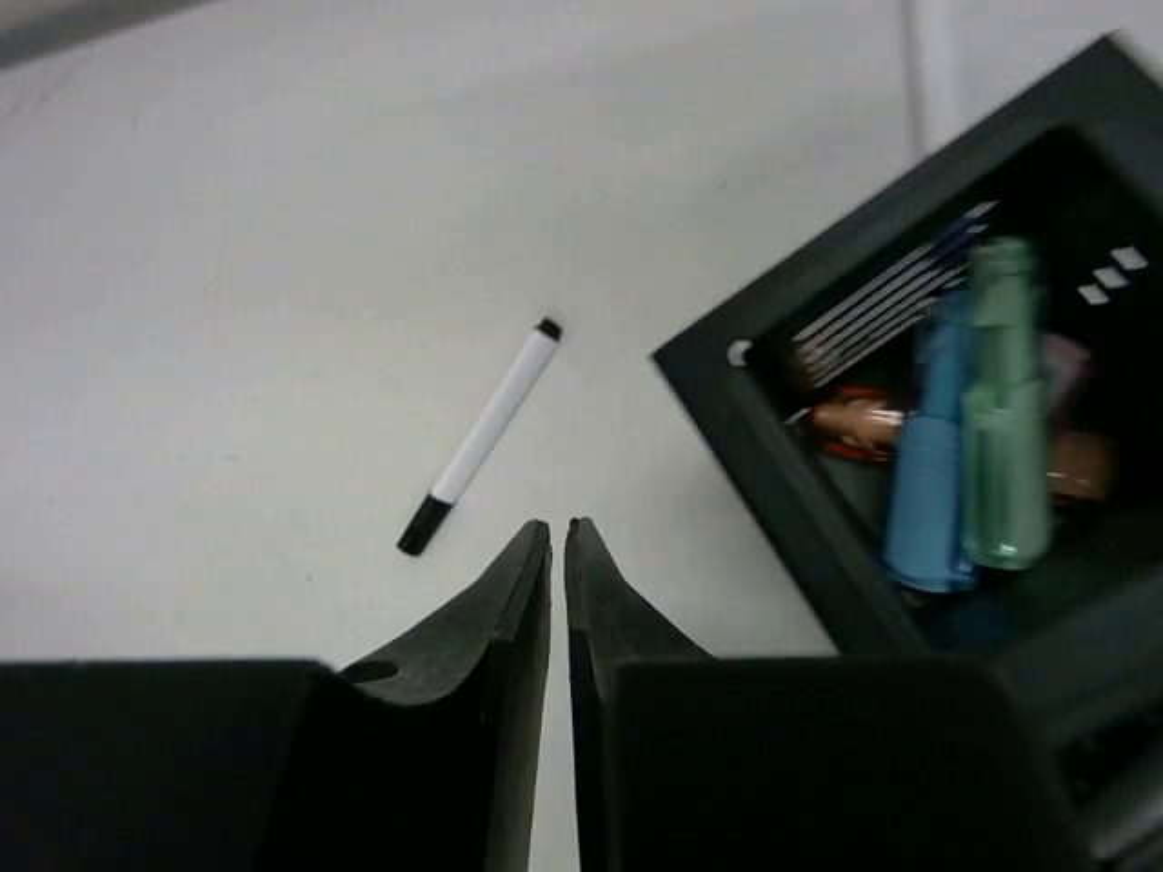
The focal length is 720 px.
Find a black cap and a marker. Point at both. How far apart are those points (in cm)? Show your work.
Black cap: pixel (429, 516), depth ≈ 32.1 cm
Marker: pixel (538, 349), depth ≈ 31.4 cm
Difference across the image ≈ 8.8 cm
Depth difference = 32.1 - 31.4 = 0.7 cm
Total distance = √(difference across the image² + depth difference²) = √(8.8² + 0.7²) = 8.8 cm
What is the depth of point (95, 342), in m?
0.432
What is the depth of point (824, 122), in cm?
28.0
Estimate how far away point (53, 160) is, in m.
0.469
